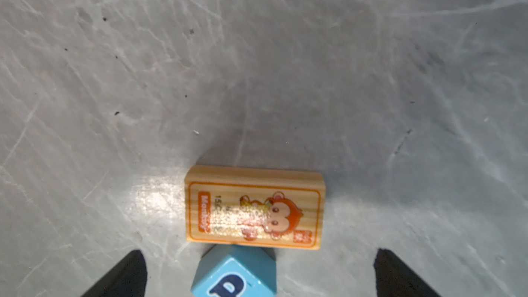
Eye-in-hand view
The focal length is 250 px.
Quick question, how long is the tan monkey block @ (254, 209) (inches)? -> 2.3
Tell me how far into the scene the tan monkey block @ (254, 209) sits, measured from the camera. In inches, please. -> 4.3
